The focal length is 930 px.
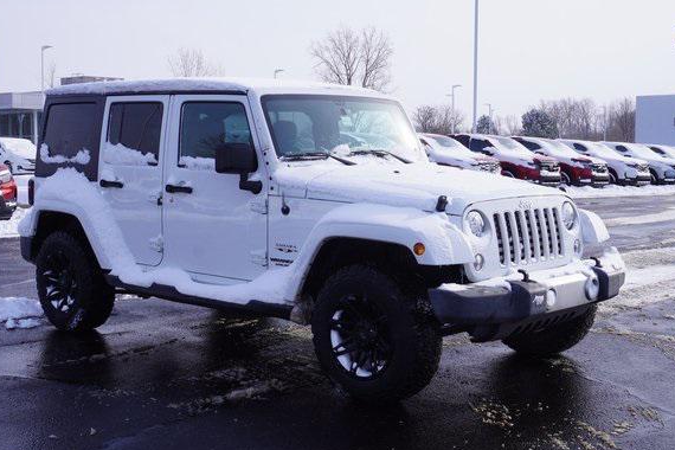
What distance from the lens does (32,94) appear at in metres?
63.5

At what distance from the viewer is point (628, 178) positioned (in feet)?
113

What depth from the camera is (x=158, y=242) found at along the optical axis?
6.93m

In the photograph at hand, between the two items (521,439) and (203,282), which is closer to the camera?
(521,439)

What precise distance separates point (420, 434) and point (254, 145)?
7.56 feet

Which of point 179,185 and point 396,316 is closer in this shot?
point 396,316

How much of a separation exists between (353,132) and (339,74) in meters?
46.4

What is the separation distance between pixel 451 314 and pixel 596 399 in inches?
52.9

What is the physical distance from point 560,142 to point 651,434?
3103cm

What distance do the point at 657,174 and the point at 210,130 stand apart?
33.2 meters

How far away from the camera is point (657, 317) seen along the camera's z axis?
844 centimetres

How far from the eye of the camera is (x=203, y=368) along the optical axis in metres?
6.52

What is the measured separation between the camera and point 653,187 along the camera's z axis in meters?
34.7

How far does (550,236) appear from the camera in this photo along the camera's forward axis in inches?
235

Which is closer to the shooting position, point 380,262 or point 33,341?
point 380,262

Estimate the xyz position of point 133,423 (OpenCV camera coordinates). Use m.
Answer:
(-1.16, 1.12, 5.27)

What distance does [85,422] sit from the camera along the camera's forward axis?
5.29 meters

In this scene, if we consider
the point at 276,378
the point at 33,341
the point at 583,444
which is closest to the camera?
the point at 583,444

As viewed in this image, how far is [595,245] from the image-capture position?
20.8ft

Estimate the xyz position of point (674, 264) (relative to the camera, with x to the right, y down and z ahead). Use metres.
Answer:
(4.35, 0.51, 12.07)

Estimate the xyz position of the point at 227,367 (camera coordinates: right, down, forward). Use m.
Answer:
(-0.77, 1.00, 6.55)

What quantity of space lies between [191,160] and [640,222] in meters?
14.1

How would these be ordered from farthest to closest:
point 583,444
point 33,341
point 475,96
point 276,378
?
1. point 475,96
2. point 33,341
3. point 276,378
4. point 583,444
